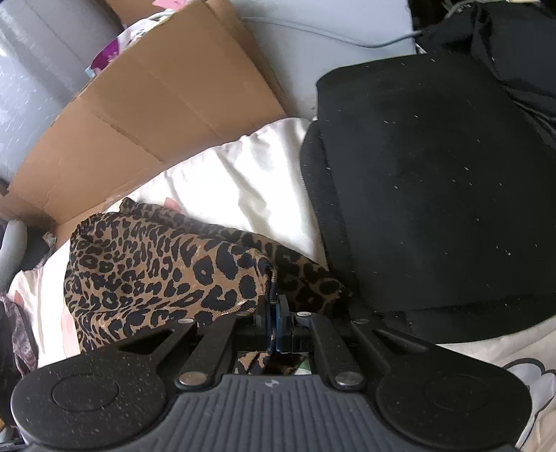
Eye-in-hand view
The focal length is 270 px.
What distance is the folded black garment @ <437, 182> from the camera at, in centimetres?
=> 18.8 centimetres.
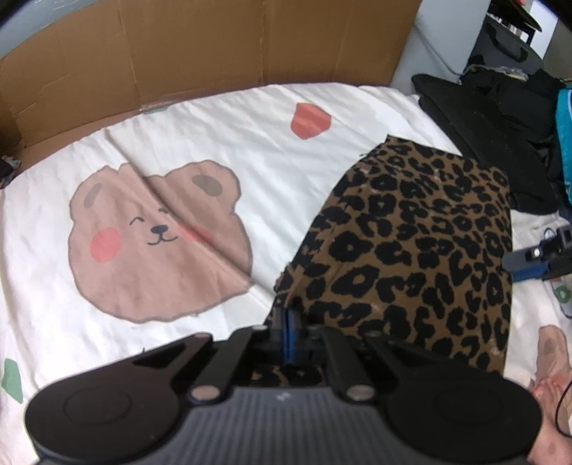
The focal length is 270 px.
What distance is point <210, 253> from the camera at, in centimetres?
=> 21.2 centimetres.
